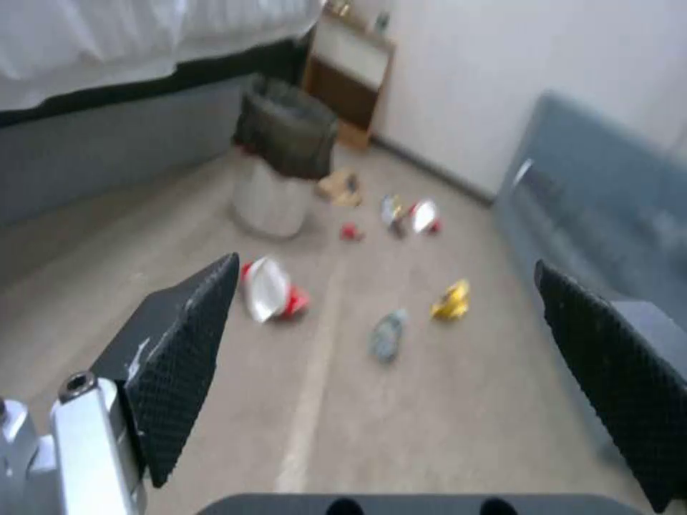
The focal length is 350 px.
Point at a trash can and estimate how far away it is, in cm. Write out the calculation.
Position in the image: (285, 134)
Endpoints: (244, 151), (330, 169)
Size in pixels = √((330 − 244)² + (169 − 151)²) = 88 px
Physical size ≈ 22.3 cm
Depth = focal length × physical size ÷ size in pixels = 350 × 22.3 ÷ 88 = 88.7 cm
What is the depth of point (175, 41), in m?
0.722
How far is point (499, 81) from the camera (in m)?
1.902
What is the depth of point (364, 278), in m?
0.997
